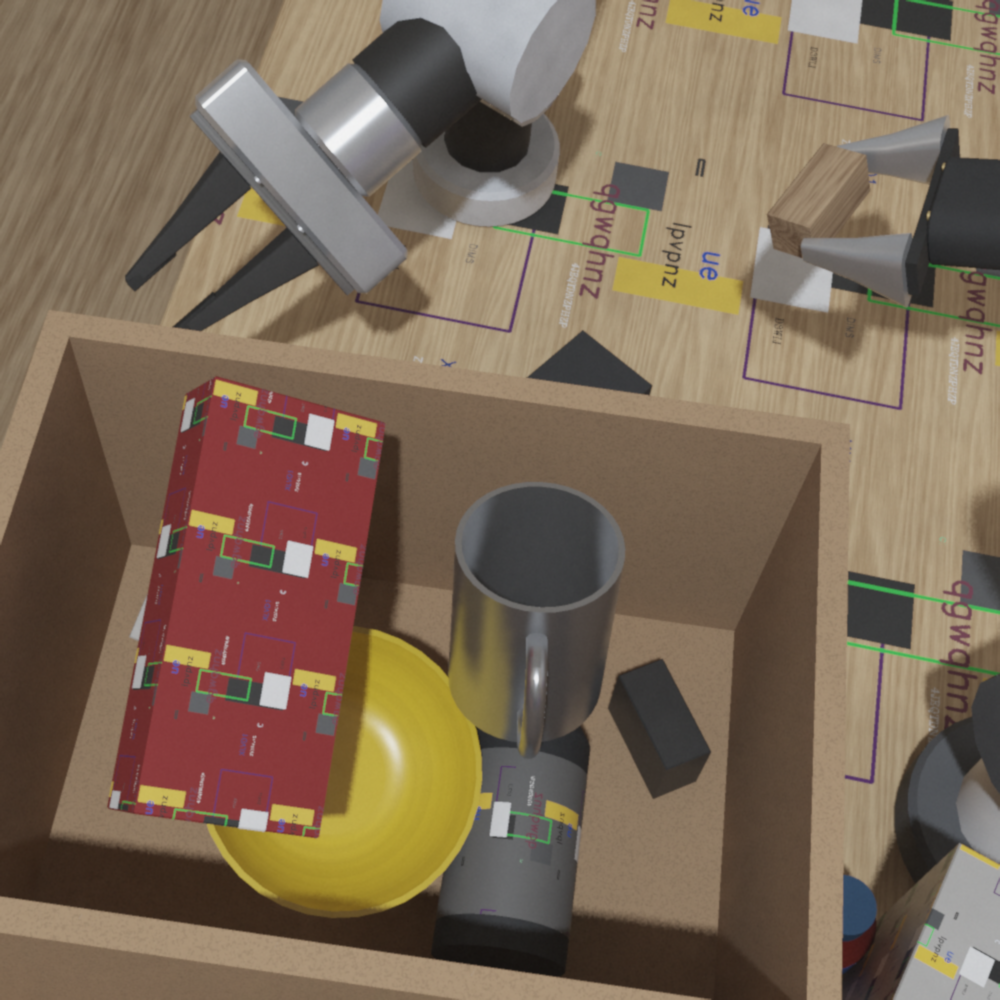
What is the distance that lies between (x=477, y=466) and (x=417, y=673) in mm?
113

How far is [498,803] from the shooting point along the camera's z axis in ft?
2.549

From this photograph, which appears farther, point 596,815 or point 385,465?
point 596,815

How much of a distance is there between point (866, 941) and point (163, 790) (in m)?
0.369

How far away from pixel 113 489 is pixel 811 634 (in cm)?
40.8

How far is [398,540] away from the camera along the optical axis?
897 mm

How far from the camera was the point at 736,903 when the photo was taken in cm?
80.7

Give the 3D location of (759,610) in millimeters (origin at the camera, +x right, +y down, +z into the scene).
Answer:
(145, 62, 864)

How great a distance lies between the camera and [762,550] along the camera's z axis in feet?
2.800

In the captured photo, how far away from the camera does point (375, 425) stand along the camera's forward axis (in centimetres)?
71.2

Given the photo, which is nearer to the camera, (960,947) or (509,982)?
(509,982)

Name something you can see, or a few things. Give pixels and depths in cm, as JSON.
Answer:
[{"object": "block", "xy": [819, 198], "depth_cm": 79.9}, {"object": "box", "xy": [249, 612], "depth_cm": 67.2}]

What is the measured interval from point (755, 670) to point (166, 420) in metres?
0.346

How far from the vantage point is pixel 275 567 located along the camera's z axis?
68.0 centimetres

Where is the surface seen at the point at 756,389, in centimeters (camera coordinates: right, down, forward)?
(17.2, -7.4, 103.7)

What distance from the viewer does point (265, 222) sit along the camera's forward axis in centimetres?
108.0

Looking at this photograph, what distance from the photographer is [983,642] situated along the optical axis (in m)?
0.954
